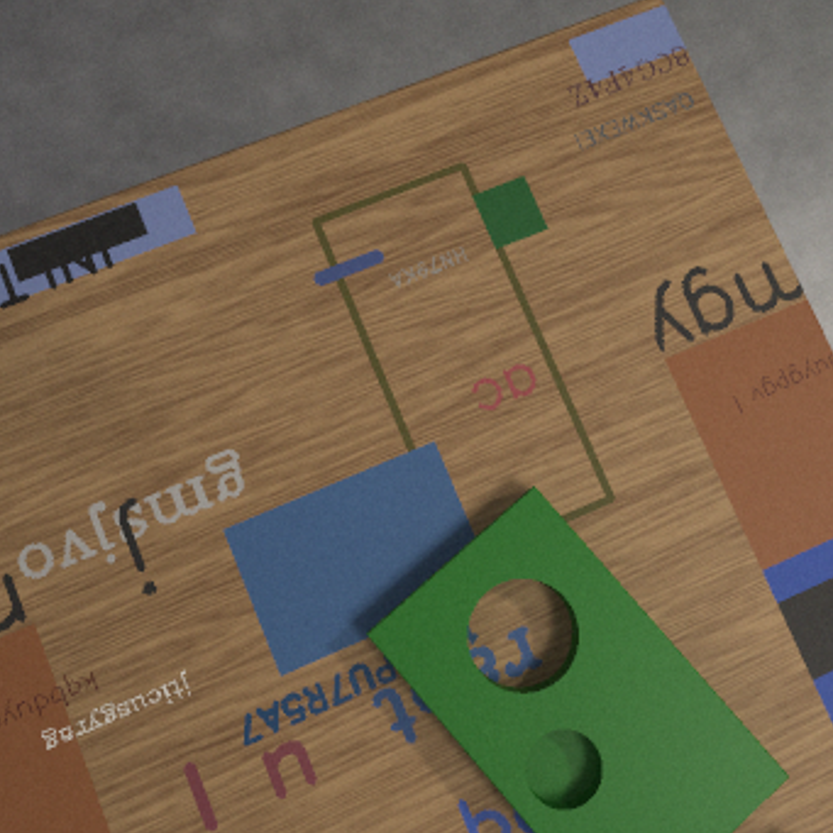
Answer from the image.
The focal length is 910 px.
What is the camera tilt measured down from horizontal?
81 degrees

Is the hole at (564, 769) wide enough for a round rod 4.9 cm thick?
no

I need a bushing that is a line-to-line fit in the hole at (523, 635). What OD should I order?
4.0 cm

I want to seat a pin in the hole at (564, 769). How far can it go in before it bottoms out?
1.0 cm

